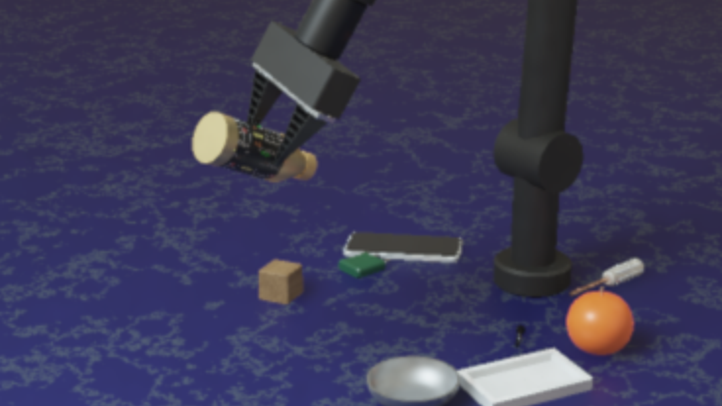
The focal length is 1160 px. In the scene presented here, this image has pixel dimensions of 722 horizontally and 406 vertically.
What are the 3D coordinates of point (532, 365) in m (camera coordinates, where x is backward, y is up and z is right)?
(-1.298, -0.183, 0.193)

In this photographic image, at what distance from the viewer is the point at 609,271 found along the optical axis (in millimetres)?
1501

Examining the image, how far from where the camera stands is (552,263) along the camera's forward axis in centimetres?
148.9

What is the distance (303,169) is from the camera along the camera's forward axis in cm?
124.9

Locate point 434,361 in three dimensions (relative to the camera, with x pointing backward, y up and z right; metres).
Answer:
(-1.257, -0.172, 0.080)

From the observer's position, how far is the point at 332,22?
116.2 cm

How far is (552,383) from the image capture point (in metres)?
1.260

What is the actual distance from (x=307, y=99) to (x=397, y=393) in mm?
331

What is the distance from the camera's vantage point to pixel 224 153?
1.162 metres

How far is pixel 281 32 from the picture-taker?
1204mm

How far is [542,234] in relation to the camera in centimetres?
146.6

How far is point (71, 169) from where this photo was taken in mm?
1967

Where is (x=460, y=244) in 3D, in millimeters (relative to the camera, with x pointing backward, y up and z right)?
(-1627, -58, 140)
